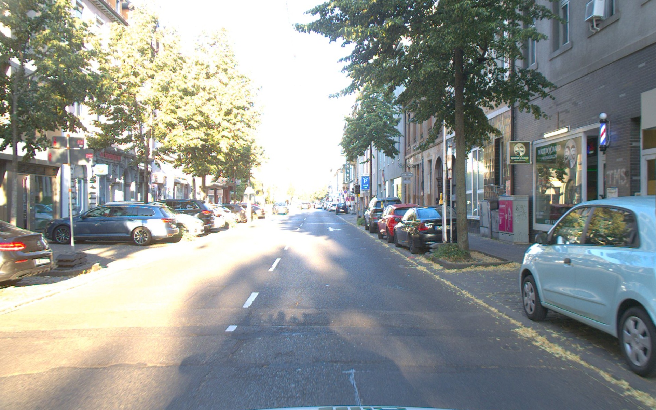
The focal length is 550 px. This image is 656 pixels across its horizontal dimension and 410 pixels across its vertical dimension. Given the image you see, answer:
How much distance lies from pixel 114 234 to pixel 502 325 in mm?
16515

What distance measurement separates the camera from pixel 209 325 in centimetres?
694

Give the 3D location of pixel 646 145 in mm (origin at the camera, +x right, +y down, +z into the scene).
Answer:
(6980, -1203, 12313)

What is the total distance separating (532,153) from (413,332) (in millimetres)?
12764

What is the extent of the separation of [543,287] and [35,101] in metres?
12.0

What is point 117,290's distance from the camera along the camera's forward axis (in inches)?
407

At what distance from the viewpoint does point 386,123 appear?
3886 centimetres

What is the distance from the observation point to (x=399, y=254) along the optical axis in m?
17.2

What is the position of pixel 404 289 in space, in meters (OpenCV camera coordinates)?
(1.31, 1.53, 10.11)

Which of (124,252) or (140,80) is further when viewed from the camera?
(140,80)

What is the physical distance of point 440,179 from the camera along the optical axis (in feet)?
104

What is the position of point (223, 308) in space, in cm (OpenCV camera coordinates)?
(-162, 150, 811)

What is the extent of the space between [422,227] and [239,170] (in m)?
35.6

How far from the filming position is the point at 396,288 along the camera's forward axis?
10136 millimetres

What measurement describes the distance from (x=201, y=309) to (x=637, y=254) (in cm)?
573

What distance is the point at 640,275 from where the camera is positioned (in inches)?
196

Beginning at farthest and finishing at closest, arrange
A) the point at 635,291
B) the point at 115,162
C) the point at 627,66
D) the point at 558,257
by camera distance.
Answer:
the point at 115,162 → the point at 627,66 → the point at 558,257 → the point at 635,291

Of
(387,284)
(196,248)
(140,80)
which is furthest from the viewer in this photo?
(140,80)

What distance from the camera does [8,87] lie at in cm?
1371

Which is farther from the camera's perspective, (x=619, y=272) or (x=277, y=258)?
(x=277, y=258)

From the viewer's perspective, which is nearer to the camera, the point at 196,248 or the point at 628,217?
the point at 628,217

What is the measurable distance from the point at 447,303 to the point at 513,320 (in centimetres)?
139

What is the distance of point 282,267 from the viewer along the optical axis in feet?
43.2
